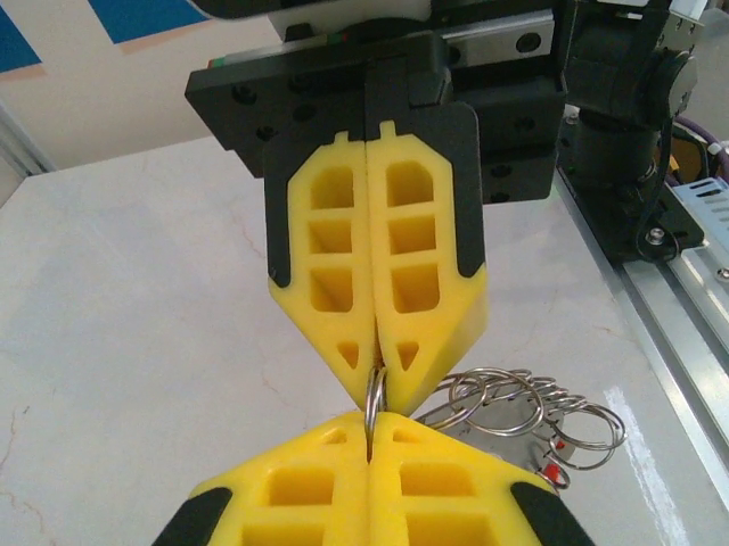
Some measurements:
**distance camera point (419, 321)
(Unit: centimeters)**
10.0

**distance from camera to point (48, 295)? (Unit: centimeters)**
47.0

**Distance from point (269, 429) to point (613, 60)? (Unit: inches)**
13.6

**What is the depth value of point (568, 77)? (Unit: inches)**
12.8

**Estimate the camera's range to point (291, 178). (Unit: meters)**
0.112

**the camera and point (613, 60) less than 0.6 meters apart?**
yes

